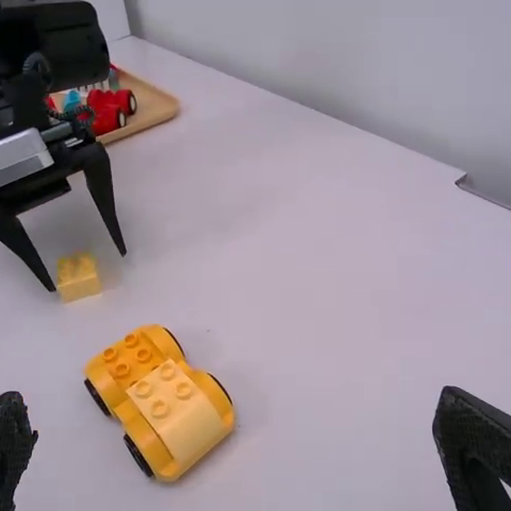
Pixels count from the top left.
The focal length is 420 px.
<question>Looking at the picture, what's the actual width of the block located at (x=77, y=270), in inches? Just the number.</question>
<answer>1.2</answer>
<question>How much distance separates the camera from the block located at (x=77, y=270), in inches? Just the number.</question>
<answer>13.1</answer>
